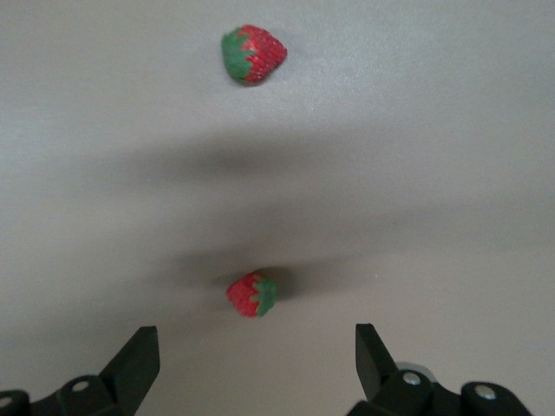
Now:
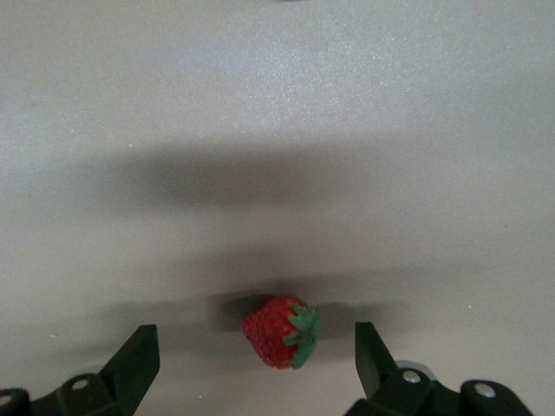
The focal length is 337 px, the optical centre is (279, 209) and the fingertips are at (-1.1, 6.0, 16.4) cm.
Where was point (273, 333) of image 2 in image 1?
[243, 296]
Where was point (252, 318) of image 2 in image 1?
[232, 287]
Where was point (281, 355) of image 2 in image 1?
[249, 309]
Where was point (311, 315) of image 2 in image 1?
[269, 284]
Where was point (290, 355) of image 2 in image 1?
[254, 308]
